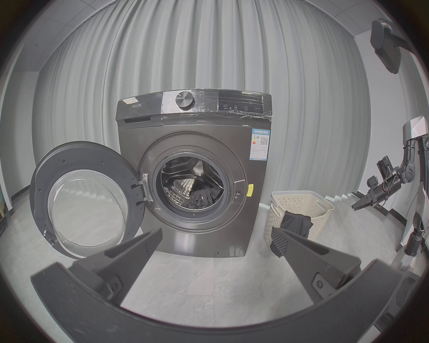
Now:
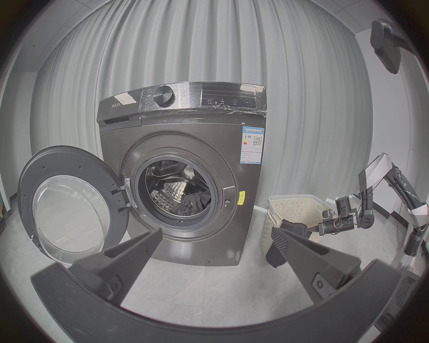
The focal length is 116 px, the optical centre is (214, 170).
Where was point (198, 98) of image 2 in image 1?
[216, 104]
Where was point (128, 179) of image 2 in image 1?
[146, 174]
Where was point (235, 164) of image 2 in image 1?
[245, 160]
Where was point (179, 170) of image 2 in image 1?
[189, 167]
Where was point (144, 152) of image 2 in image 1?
[164, 149]
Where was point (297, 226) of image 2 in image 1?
[298, 217]
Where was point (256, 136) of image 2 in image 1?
[263, 137]
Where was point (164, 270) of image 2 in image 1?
[174, 263]
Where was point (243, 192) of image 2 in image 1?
[252, 185]
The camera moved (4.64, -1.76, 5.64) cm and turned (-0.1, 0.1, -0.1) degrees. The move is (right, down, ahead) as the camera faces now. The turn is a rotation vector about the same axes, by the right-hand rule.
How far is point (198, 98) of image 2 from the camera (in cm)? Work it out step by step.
In image 1: (216, 104)
Lens distortion: too large to triangulate
Depth ≈ 28.5 cm
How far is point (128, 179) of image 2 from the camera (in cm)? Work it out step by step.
In image 1: (146, 174)
Lens distortion: too large to triangulate
Depth ≈ 38.2 cm
